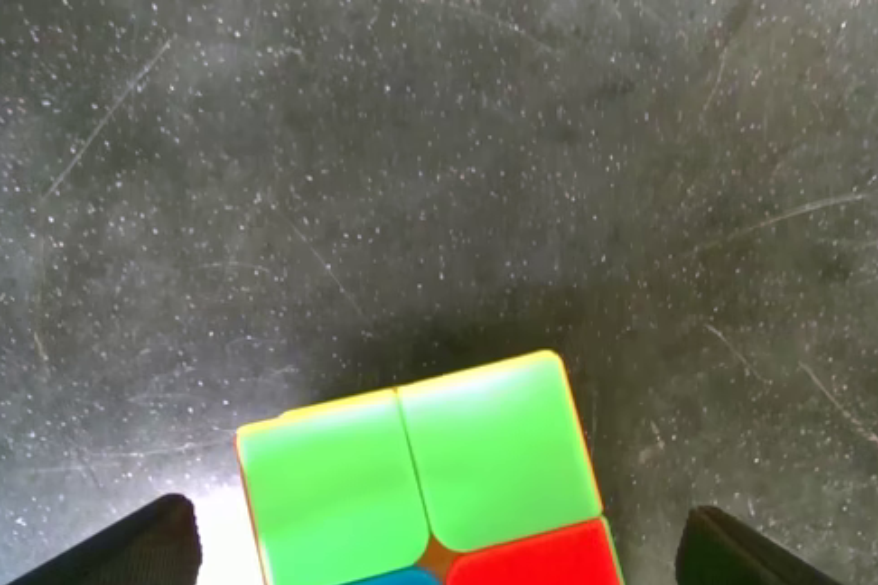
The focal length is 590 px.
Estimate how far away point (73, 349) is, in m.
0.136
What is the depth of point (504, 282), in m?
0.138
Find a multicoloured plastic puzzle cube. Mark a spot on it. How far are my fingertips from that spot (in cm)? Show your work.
Where the fingertips would meet: at (441, 512), depth ≈ 9.9 cm
Multicoloured plastic puzzle cube: at (436, 549), depth ≈ 8.3 cm
Forward = object depth − fingertip depth = 8.3 − 9.9 = -1.6 cm
Right of the fingertips ≈ -0.1 cm
Down from the fingertips ≈ 0.0 cm
Total distance = √(forward² + right² + down²) = √((-1.6)² + (-0.1)² + 0.0²) = 1.6 cm
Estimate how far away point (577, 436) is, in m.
0.086
